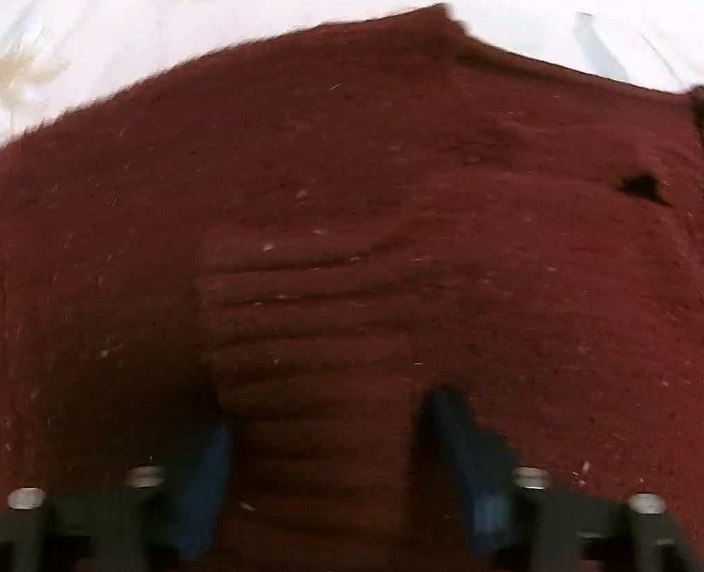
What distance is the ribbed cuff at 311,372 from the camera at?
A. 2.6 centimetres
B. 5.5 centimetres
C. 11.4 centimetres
C
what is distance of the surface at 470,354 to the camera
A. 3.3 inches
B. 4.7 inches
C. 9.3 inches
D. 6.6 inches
B
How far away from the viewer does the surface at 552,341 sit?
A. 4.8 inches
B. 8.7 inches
A
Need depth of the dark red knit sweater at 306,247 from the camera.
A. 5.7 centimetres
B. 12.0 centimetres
B
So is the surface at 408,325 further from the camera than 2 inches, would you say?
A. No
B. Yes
B
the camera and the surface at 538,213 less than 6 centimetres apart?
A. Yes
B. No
B
